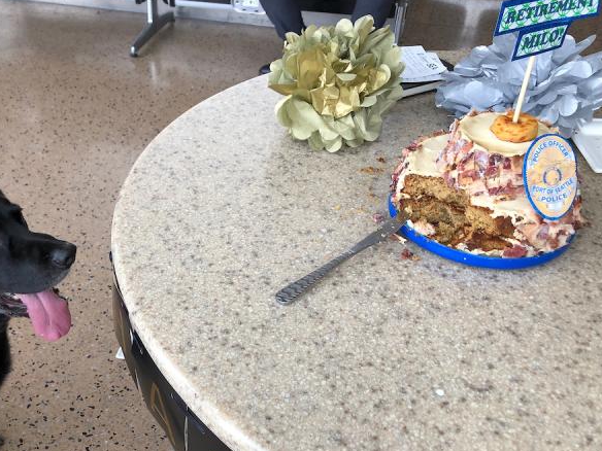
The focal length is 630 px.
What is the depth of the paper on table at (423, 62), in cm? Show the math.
Endpoints: (403, 70), (447, 70)
True span ~ 9.3 cm
Span in pixels = 447 - 403 = 44 px
Depth = focal length * true span / span in pixels = 630 * 9.3 / 44 = 133.2 cm
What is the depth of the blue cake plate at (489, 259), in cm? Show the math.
Endpoints: (388, 210), (568, 248)
True span ~ 25.8 cm
Span in pixels = sqrt((568 - 388)**2 + (248 - 210)**2) = 184 px
Depth = focal length * true span / span in pixels = 630 * 25.8 / 184 = 88.3 cm
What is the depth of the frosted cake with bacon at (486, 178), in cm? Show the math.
Endpoints: (390, 194), (580, 194)
True span ~ 26.5 cm
Span in pixels = 580 - 390 = 190 px
Depth = focal length * true span / span in pixels = 630 * 26.5 / 190 = 87.9 cm
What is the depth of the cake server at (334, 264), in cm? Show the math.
Endpoints: (276, 301), (406, 217)
True span ~ 21.8 cm
Span in pixels = sqrt((406 - 276)**2 + (301 - 217)**2) = 155 px
Depth = focal length * true span / span in pixels = 630 * 21.8 / 155 = 88.6 cm
